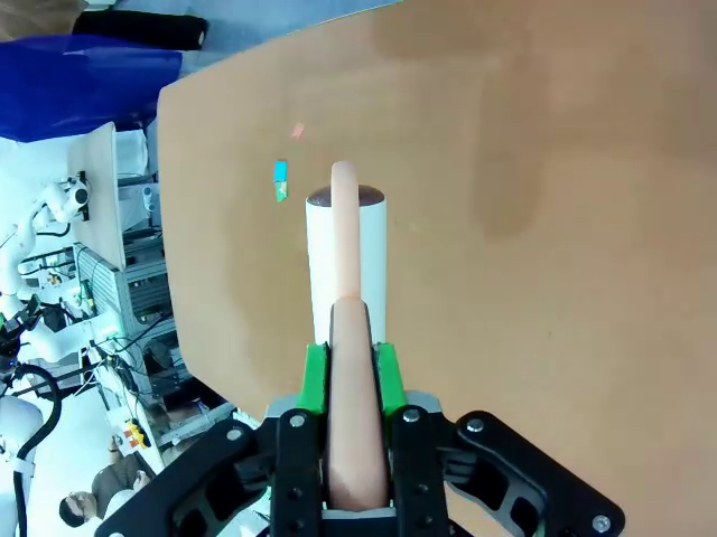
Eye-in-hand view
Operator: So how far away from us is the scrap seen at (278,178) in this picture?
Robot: 49.9 cm.
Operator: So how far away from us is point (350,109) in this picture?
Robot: 40.4 cm.
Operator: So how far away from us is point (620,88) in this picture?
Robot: 23.3 cm.
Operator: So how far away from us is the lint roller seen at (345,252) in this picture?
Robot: 17.5 cm.
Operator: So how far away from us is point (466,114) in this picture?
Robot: 32.3 cm.
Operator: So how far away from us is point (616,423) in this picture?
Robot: 28.4 cm.
